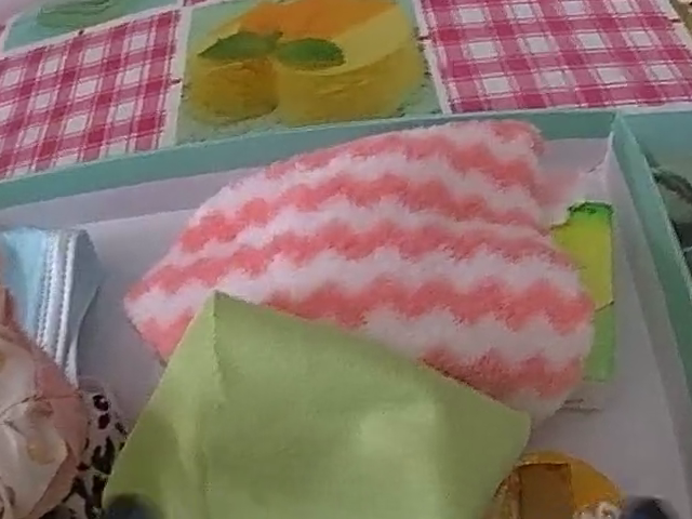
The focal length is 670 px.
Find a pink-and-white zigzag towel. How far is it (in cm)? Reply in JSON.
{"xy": [380, 250], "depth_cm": 15.7}
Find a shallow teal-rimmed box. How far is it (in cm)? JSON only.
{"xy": [677, 304], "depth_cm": 18.1}
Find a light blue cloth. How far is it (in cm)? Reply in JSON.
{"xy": [61, 277], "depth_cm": 20.7}
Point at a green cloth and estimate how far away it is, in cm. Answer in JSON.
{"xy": [325, 477], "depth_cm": 14.2}
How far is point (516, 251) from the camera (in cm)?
16.2
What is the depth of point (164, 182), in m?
0.233
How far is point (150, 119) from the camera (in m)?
0.276
